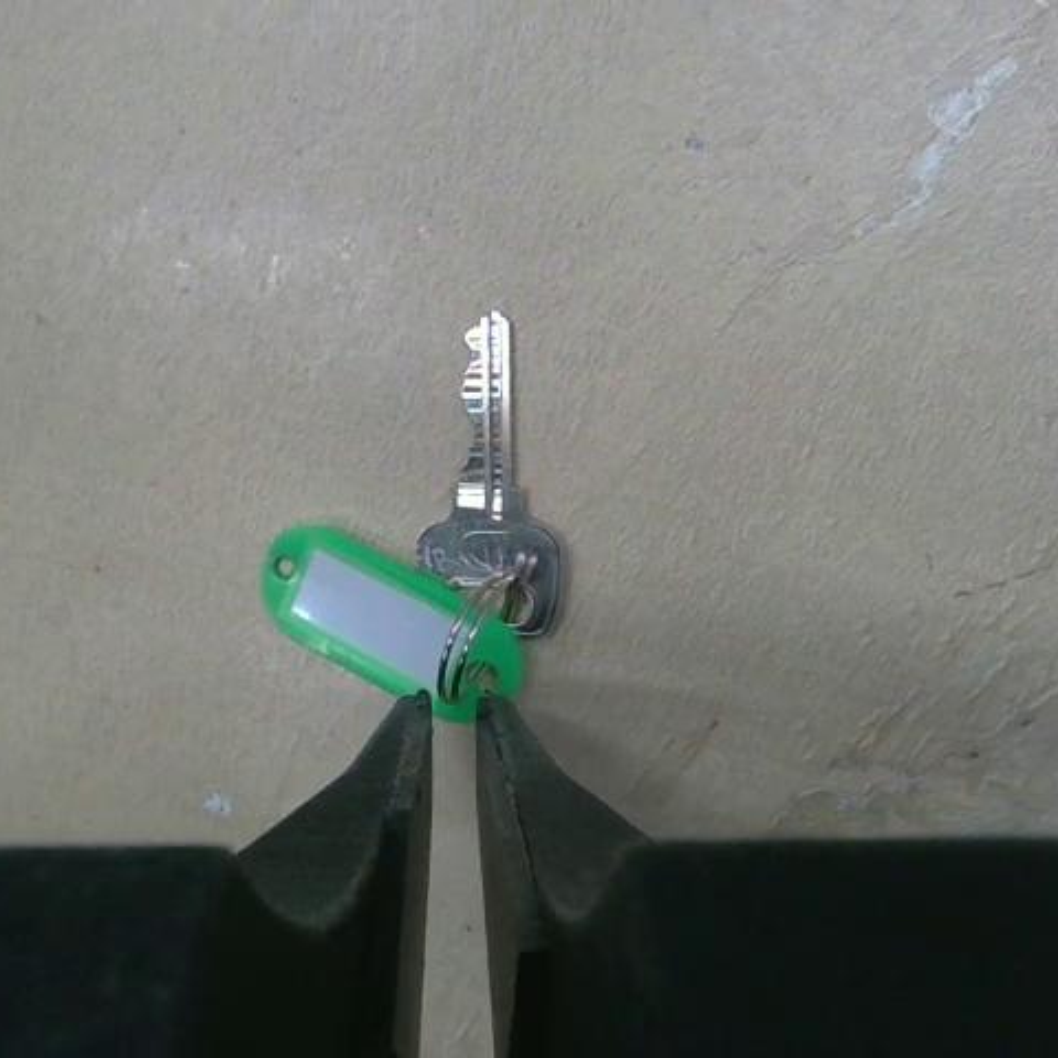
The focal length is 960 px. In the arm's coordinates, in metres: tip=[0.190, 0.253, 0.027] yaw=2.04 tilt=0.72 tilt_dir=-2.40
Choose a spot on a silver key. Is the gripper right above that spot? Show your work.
Silver key: at (486, 538)
Where the gripper would land: (477, 684)
Offset right in the picture ≈ 0.002 m
Offset up in the picture ≈ 0.025 m
Picture right, in the arm's axes = (cos(yaw), sin(yaw)) = (cos(2.04), sin(2.04)) = (-0.452, 0.892)
Picture up, in the arm's axes = (-sin(yaw), cos(yaw)) = (-0.892, -0.452)
Move = offset right * picture right + offset up * picture up = 0.002 * (-0.452, 0.892) + 0.025 * (-0.892, -0.452) = (-0.023, -0.010) m
New position = tip + move = (0.190, 0.253) + (-0.023, -0.010) = (0.167, 0.243) m
Distance to move = sqrt((-0.023)^2 + (-0.010)^2) = 0.025 m
Lined up (within 0.02 m)? 0.025 >= 0.02, so no
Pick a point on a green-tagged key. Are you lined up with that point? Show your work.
Green-tagged key: at (362, 607)
Where the gripper would land: (477, 684)
Offset right in the picture ≈ -0.019 m
Offset up in the picture ≈ 0.014 m
Picture right, in the arm's axes = (cos(yaw), sin(yaw)) = (cos(2.04), sin(2.04)) = (-0.452, 0.892)
Picture up, in the arm's axes = (-sin(yaw), cos(yaw)) = (-0.892, -0.452)
Move = offset right * picture right + offset up * picture up = -0.019 * (-0.452, 0.892) + 0.014 * (-0.892, -0.452) = (-0.004, -0.023) m
New position = tip + move = (0.190, 0.253) + (-0.004, -0.023) = (0.186, 0.230) m
Distance to move = sqrt((-0.004)^2 + (-0.023)^2) = 0.023 m
Lined up (within 0.02 m)? 0.023 >= 0.02, so no
